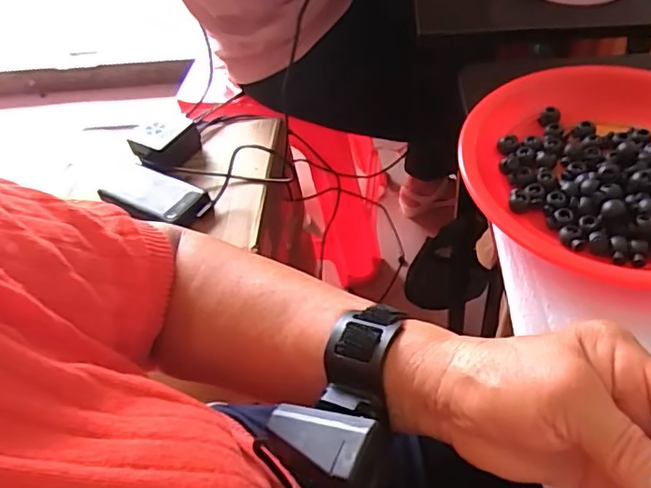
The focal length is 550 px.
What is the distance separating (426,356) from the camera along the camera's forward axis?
274 mm

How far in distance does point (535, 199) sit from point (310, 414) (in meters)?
0.21

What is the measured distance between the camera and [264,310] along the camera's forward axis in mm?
335

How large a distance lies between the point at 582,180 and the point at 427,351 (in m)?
0.19

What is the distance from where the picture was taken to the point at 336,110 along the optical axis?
3.334 ft

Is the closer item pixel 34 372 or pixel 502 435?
pixel 34 372

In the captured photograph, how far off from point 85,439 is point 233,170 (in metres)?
0.66

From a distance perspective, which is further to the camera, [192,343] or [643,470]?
[192,343]

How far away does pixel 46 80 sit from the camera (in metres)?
1.94

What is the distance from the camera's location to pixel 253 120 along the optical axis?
3.072 feet

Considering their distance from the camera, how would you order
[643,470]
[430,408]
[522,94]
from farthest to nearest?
1. [522,94]
2. [430,408]
3. [643,470]

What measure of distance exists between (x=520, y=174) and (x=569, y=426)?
215 mm

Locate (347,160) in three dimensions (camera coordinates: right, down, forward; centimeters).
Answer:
(4.7, -16.0, 104.4)

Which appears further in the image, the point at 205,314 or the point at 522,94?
the point at 522,94

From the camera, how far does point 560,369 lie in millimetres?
226

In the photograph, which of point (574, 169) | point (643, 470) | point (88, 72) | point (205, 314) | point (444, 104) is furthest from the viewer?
point (88, 72)

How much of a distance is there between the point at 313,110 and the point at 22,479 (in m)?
0.90

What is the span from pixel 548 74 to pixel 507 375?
31.0 centimetres

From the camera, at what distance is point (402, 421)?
0.29 meters

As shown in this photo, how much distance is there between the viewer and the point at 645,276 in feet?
1.00

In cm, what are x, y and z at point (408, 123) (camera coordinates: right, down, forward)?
(15.7, -22.6, 100.1)

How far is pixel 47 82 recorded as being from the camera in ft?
6.35

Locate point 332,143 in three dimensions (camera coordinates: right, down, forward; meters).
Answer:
(0.016, -0.189, 1.019)
